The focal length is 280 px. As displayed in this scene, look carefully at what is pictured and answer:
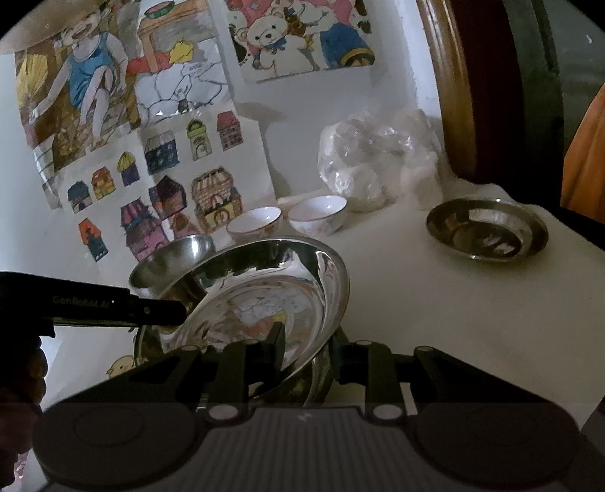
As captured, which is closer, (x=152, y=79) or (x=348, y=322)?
(x=348, y=322)

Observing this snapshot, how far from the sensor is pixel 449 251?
0.967ft

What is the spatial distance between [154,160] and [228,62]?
0.647ft

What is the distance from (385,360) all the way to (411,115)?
41.8cm

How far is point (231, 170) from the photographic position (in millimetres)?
435

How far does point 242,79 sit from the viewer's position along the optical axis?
37.1cm

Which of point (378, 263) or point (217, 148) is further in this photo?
point (217, 148)

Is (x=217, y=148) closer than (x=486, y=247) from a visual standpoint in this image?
No

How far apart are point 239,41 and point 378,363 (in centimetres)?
48.0

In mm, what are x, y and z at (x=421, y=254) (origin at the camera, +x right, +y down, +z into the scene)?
(132, -9, 303)

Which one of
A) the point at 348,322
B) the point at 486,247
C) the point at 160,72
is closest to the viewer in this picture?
the point at 348,322

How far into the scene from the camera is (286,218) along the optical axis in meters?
0.453

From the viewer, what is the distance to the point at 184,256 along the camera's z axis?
0.365 metres

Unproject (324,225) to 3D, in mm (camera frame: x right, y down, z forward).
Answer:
(25, -48, 368)

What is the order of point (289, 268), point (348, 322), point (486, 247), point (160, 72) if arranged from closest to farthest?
point (289, 268), point (348, 322), point (486, 247), point (160, 72)

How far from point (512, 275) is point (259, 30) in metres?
0.498

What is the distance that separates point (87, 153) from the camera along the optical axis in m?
0.328

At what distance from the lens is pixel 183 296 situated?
20.1 centimetres

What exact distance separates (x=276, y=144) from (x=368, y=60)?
9.59 inches

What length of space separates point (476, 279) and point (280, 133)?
368 millimetres

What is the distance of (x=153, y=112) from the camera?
0.346m

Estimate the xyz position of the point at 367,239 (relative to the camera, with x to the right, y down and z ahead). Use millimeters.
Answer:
(80, -30, 358)

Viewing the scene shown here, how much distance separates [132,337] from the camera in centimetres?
29.3
